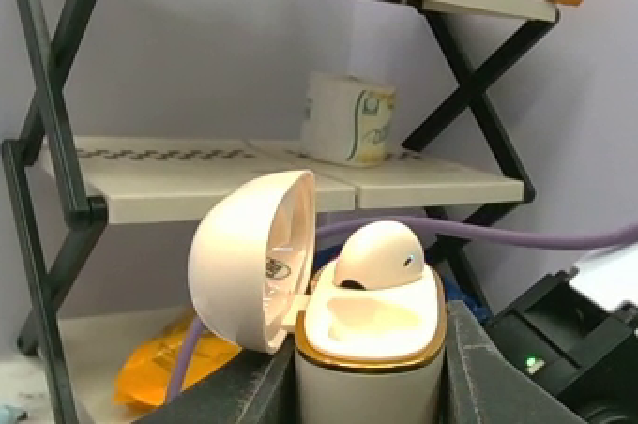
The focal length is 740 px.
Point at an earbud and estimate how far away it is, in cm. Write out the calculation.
Pixel: (379, 256)
Endpoints: (338, 256), (423, 256)
Size in the image = 423 - 338 = 85 px
Physical size ≈ 1.5 cm
Distance from the camera = focal length · physical size / size in the image = 740 · 1.5 / 85 = 13.1 cm
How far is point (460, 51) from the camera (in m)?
0.925
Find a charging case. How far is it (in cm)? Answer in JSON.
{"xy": [368, 344], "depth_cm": 10.4}
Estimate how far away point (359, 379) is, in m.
0.100
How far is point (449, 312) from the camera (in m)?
0.135
